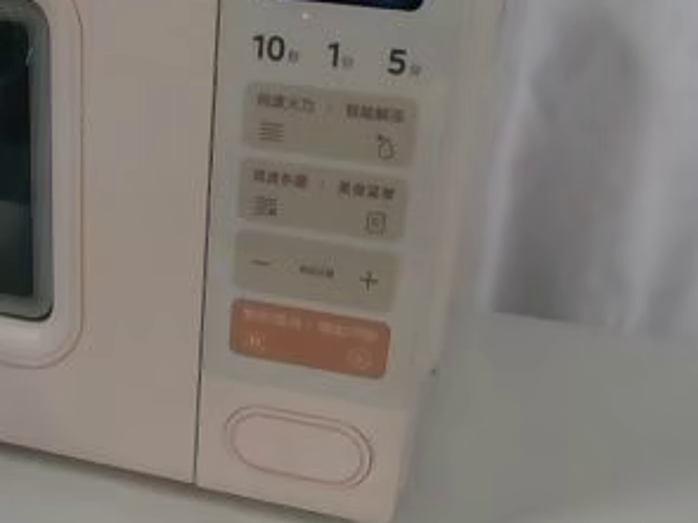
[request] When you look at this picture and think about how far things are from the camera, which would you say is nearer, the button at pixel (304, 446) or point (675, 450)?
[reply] The button at pixel (304, 446).
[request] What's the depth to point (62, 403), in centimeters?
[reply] 37.3 cm.
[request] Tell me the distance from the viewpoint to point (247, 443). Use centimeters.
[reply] 36.2 cm.
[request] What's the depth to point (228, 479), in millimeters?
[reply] 370 mm.
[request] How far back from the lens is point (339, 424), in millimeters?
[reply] 352 mm.
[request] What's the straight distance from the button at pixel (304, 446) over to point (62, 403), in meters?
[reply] 0.102 m.
